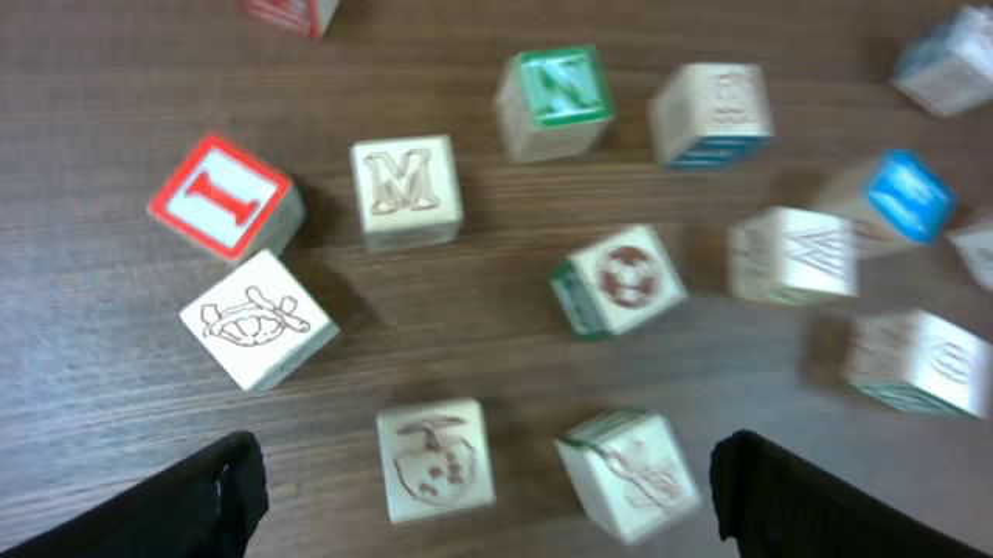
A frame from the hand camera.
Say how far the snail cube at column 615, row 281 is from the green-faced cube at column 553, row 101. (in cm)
6.7 centimeters

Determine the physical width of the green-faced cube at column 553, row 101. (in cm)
4.3 centimeters

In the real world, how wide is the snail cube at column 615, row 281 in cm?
4.2 centimeters

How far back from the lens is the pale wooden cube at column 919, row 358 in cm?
18.7 centimeters

